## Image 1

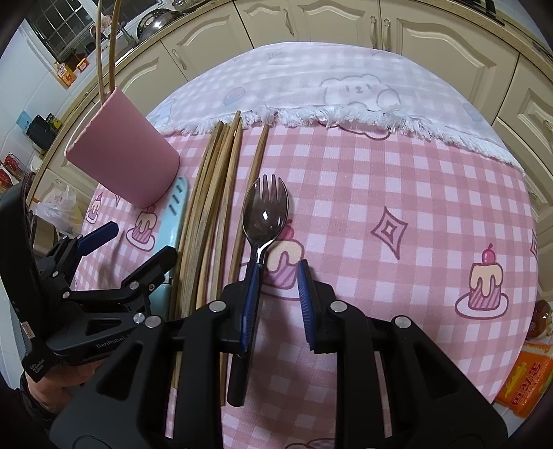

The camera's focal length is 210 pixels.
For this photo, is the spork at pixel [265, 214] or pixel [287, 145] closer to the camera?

The spork at pixel [265, 214].

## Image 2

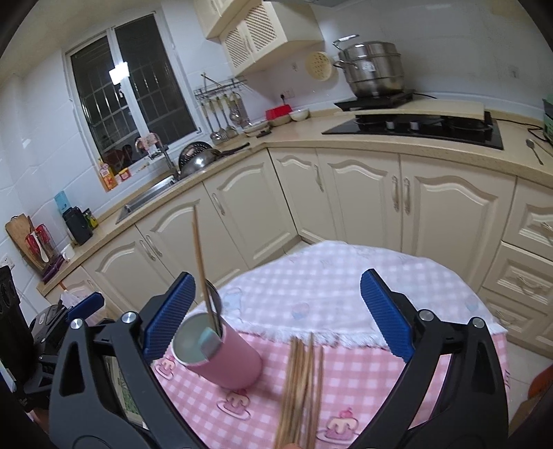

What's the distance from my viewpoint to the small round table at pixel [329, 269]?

37.0 cm.

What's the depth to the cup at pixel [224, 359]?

18.9 cm.

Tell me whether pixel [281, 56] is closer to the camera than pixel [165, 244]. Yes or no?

No.

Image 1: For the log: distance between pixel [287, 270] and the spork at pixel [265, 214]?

4.2 cm.

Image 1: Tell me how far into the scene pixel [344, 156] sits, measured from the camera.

15.6 cm.

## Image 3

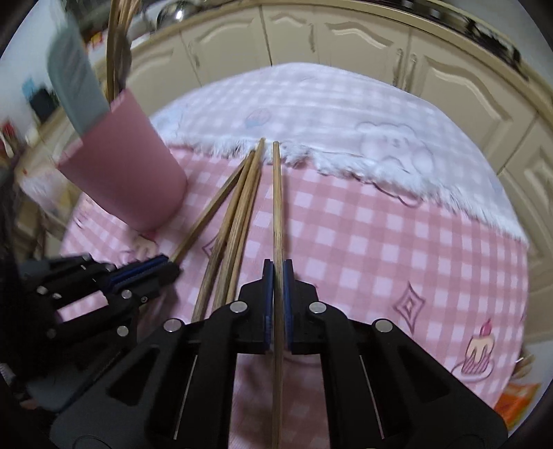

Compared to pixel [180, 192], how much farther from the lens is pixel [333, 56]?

47.9 cm.

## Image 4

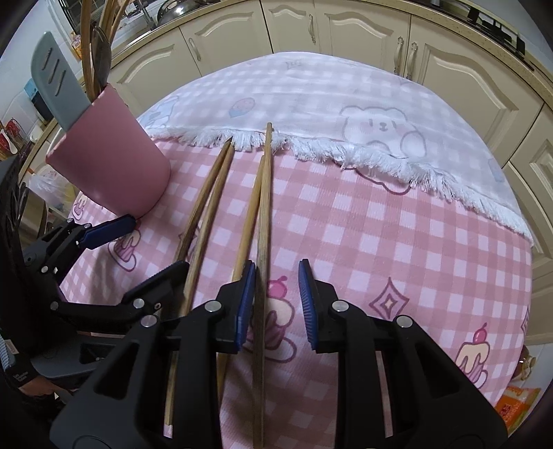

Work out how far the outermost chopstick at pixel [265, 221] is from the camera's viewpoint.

14.4 cm.

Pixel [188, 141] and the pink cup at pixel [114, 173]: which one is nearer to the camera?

The pink cup at pixel [114, 173].

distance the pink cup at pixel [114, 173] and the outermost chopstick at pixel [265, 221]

12.4 cm.

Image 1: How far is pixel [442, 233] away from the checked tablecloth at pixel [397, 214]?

3.6 cm.

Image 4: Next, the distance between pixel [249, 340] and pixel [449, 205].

16.9 cm.

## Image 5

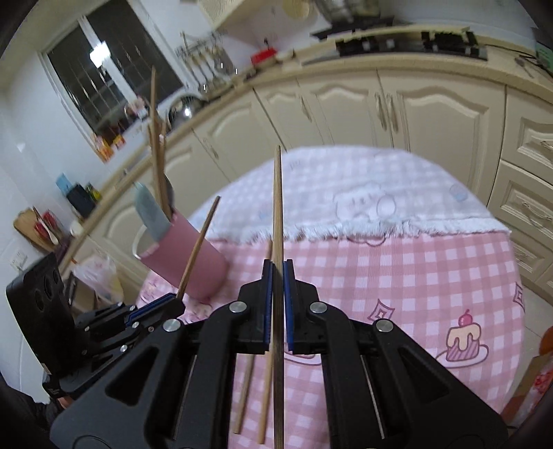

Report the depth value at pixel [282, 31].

118.3 cm.

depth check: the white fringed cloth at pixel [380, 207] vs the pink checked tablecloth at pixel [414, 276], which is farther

The white fringed cloth.

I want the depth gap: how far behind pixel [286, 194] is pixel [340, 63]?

23.9 cm.

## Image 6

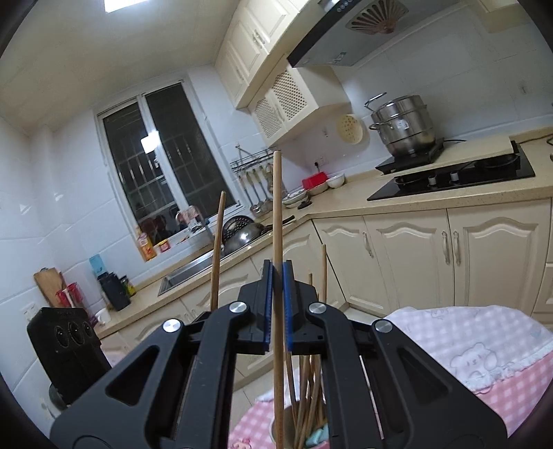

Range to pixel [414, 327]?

29.5 cm.

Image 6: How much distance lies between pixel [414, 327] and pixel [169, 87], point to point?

222.3 cm.

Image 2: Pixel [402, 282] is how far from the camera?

28.5 cm.

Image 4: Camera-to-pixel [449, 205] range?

12.3 cm.

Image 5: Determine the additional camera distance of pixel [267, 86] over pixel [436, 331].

86.6 cm.

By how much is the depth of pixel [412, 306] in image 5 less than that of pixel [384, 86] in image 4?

3.9 cm.

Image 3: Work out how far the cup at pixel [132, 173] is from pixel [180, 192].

5.8 cm.

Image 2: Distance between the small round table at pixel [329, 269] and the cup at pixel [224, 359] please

24.2 cm.

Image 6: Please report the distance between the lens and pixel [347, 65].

104.6 cm.

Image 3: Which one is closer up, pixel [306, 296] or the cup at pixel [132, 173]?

Pixel [306, 296].

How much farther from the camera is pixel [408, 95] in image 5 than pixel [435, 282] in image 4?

37.5 cm.

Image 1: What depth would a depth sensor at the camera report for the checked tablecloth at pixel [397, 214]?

12.6 cm.

